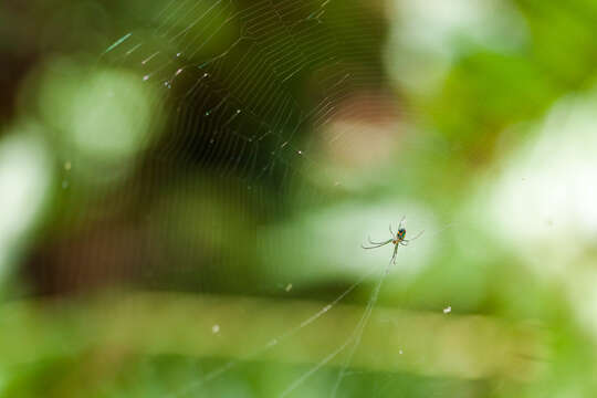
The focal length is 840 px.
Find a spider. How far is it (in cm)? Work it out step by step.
Location: (394, 240)
Endpoints: (363, 248), (423, 231)
Apparent size = √((423 - 363)² + (248 - 231)²) = 62 px
True size ≈ 1.9 cm
Distance from the camera = focal length · true size / apparent size = 840 · 1.9 / 62 = 25.7 cm
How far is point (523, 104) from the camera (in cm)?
24.7
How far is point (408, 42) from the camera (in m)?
0.267
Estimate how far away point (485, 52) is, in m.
0.249
